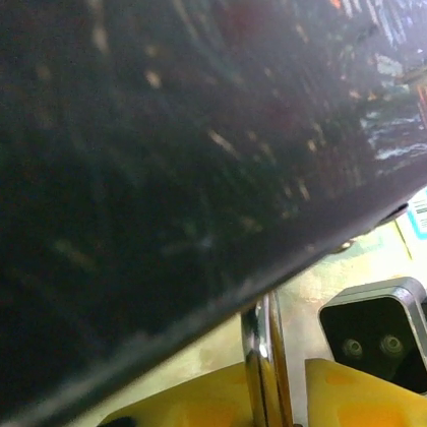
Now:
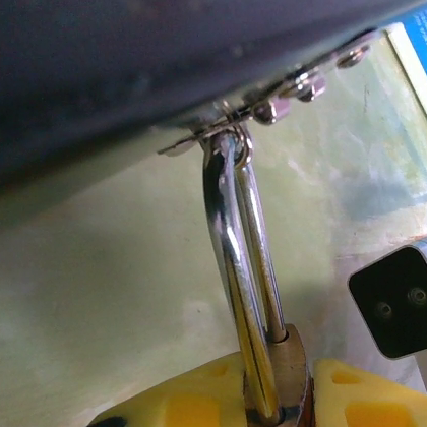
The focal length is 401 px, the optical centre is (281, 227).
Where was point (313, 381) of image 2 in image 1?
on the gripper
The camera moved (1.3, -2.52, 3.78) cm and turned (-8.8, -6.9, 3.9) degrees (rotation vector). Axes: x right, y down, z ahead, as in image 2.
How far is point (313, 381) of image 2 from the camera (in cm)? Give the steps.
Same point in image 1: it moves with the camera, so can't triangulate
Depth by eye ~ 8.2 cm
